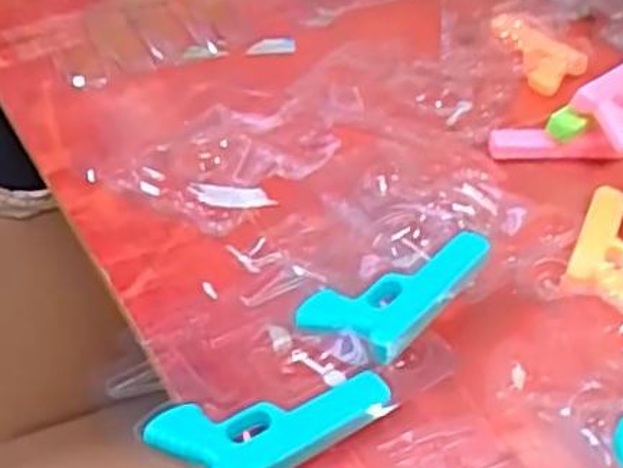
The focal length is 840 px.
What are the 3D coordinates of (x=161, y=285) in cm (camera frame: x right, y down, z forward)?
(-9.4, 3.3, 54.9)

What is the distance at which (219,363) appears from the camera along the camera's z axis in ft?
1.59

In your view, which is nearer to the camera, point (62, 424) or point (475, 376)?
point (475, 376)

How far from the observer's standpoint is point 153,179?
2.002ft

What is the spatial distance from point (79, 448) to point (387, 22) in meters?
0.57

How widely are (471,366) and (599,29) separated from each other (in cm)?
46.0

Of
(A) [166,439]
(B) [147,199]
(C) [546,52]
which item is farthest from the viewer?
(C) [546,52]

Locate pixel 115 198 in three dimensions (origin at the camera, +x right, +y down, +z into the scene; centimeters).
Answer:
(-13.5, -2.5, 60.4)

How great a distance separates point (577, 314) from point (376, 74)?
0.31 meters

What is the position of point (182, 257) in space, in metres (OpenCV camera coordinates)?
(-0.085, 0.015, 0.568)

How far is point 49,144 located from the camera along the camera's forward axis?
651 millimetres

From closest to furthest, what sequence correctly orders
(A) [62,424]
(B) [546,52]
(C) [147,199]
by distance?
(C) [147,199]
(B) [546,52]
(A) [62,424]

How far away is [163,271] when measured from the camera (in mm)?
556

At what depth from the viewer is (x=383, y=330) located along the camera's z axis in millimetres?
471

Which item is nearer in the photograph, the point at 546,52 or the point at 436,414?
the point at 436,414

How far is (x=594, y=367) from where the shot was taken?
0.46 meters

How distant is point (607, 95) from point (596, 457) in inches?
12.36

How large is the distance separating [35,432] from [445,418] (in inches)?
25.72

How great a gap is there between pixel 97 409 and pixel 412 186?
549 mm

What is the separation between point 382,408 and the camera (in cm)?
45.1

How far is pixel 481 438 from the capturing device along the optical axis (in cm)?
43.5

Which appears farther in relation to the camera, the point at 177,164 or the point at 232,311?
the point at 177,164

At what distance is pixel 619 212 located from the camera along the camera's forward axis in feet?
1.87
